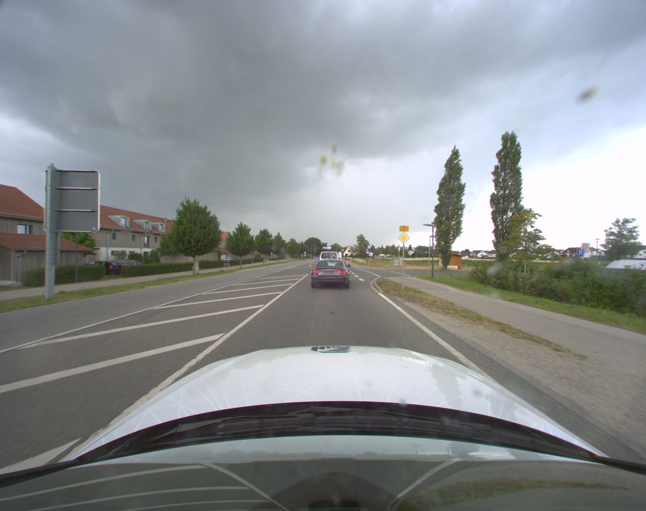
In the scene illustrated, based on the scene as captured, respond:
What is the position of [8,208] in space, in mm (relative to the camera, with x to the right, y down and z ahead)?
(-35312, -4958, 26715)

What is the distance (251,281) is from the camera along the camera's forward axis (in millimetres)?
14654

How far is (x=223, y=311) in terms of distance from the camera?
6.72 metres

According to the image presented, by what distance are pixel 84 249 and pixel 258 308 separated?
22845 mm

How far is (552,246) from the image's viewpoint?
47.8ft

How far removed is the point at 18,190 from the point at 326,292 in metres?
45.6

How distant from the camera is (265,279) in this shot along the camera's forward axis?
1633 centimetres

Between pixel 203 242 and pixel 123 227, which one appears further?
pixel 123 227

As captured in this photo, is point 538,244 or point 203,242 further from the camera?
point 203,242

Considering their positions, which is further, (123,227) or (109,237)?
(123,227)

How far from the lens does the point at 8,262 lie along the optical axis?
649 inches

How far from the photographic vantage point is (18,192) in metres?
30.6

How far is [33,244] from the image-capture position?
692 inches

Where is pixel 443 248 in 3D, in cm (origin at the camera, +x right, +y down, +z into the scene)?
(1459, -75, 3045)

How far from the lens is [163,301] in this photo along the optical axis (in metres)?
8.44

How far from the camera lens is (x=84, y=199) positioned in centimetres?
1126

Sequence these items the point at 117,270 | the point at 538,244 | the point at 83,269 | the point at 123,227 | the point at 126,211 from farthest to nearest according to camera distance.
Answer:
the point at 126,211, the point at 123,227, the point at 117,270, the point at 83,269, the point at 538,244

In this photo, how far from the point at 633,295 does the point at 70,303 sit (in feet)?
64.6

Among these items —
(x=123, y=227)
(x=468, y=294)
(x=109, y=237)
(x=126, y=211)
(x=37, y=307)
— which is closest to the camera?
(x=37, y=307)

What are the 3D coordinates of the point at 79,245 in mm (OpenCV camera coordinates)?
(-21403, -726, 20831)

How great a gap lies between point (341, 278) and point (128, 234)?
46786 millimetres

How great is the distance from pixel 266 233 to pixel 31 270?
1293 inches

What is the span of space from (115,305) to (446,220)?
106 ft
